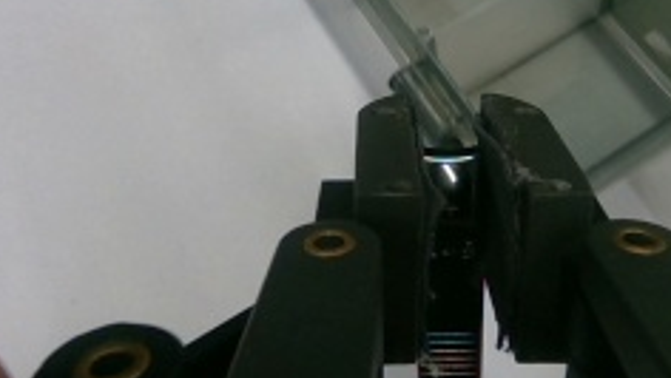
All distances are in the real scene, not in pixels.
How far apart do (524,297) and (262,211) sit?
0.384 ft

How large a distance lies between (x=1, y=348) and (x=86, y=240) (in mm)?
37

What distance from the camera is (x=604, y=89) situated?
175mm

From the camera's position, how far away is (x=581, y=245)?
7.4cm

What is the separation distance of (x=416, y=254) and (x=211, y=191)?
122mm

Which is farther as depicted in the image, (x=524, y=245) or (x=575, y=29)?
(x=575, y=29)

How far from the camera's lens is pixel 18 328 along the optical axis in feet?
0.627

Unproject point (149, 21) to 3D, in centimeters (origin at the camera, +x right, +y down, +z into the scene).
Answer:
(-6.3, -5.8, 21.7)

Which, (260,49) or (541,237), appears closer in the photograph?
(541,237)

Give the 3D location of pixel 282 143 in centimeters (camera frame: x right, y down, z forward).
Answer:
(-1.6, -1.4, 19.2)

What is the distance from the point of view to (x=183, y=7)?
8.50 inches

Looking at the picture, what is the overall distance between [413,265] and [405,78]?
88mm

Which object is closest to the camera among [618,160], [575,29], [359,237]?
[359,237]

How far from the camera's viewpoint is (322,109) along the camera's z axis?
193 mm

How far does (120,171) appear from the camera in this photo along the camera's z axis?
7.90 inches

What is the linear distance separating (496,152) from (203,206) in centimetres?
12.2

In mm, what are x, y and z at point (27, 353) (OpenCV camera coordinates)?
(-87, 47, 188)

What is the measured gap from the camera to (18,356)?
188mm

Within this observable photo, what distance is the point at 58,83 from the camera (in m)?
0.216

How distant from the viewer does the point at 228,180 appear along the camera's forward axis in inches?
7.57

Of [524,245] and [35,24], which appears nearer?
[524,245]

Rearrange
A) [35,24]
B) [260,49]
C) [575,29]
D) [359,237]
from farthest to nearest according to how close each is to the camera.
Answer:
[35,24]
[260,49]
[575,29]
[359,237]

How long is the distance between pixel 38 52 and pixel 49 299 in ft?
0.285
